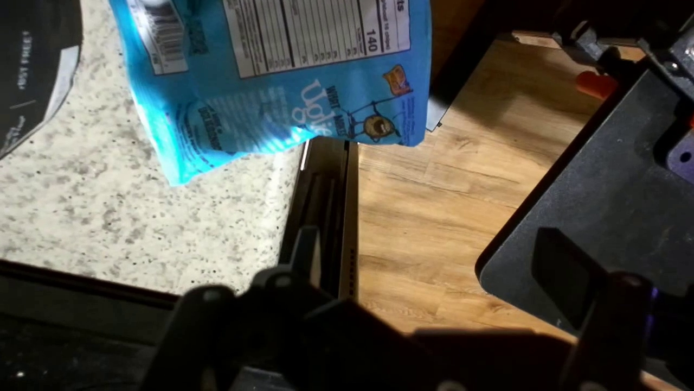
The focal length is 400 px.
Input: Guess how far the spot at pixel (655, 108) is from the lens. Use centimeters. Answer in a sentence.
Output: The z-distance from the camera to the spot at pixel (655, 108) is 27.1cm.
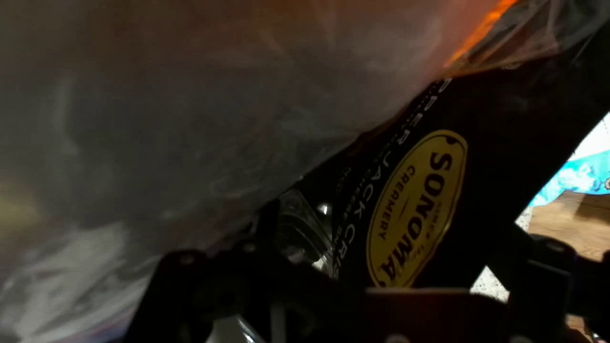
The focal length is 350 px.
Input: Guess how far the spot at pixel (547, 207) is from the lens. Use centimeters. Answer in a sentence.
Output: The z-distance from the camera to the spot at pixel (547, 207) is 133.3cm.
